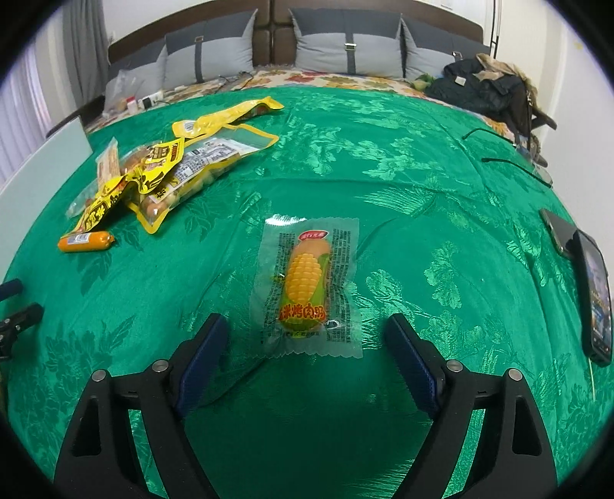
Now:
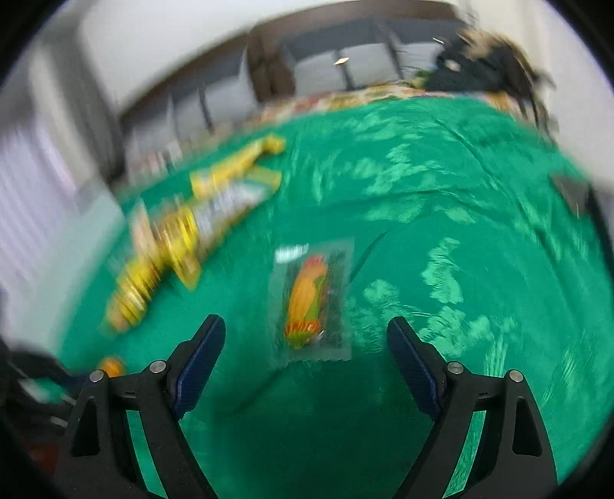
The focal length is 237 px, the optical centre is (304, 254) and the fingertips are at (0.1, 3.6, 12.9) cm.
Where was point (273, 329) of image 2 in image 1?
[261, 308]
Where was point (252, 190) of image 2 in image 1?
[242, 145]
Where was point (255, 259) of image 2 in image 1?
[238, 219]
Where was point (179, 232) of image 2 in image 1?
[151, 173]
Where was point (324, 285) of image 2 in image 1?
[328, 265]
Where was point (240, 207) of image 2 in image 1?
[227, 159]
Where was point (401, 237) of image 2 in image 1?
[404, 229]
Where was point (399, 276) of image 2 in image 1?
[401, 270]
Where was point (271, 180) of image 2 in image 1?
[264, 140]
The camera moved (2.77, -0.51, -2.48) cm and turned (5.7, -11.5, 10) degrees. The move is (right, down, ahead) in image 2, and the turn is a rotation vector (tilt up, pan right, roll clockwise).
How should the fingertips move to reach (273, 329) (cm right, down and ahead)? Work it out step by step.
In image 1: (261, 308)
Lens distortion: small
Corrected for the turn = (261, 308) rotated by (-5.7, 11.5, -10) degrees = (321, 335)
Disparity in x = 321 - 273 = 48 px
Pixels from centre = 321 - 304 = 17 px
Depth = (focal length * move right - pixels from centre * move ahead) / disparity = (237 * 2.77 - 17 * (-2.48)) / 48 = (656.49 - (-42.16)) / 48 = 698.65 / 48 = 14.6 cm
Right of the camera ~ -1.9 cm
Down from the camera ~ 4.8 cm
From the fingertips = (right, down, depth) - fingertips = (-1.9, 4.8, 14.6) - (0.1, 3.6, 12.9) = (-2.0, 1.2, 1.7) cm
Between the fingers? maybe
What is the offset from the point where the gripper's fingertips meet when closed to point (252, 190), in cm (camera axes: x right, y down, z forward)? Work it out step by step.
In image 1: (242, 145)
Lens distortion: too large to triangulate
Estimated depth ~ 26.1 cm
Right of the camera ~ -5.9 cm
Down from the camera ~ -7.3 cm
From the fingertips = (right, down, depth) - fingertips = (-5.9, -7.3, 26.1) - (0.1, 3.6, 12.9) = (-6.0, -10.9, 13.2) cm
Between the fingers? no
